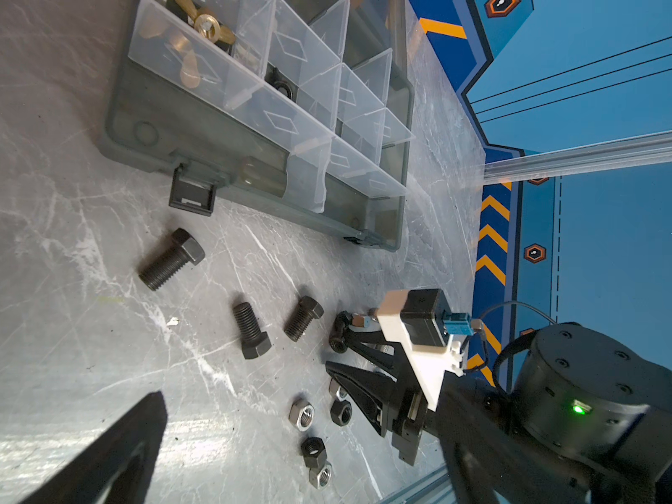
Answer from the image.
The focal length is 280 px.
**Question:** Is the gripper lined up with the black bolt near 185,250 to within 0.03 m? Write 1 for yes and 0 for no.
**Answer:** 0

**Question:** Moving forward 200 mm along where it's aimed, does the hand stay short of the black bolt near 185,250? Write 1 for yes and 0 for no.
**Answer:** 0

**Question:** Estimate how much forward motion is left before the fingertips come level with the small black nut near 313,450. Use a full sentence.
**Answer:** The approach-axis offset between the TCP and the small black nut near 313,450 is 4.5 in.

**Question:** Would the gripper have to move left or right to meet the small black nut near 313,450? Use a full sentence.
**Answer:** To reach the small black nut near 313,450, the hand has to go right.

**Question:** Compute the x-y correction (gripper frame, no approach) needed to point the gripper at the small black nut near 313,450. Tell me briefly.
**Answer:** Go 0.6 in right and 8.9 in down.

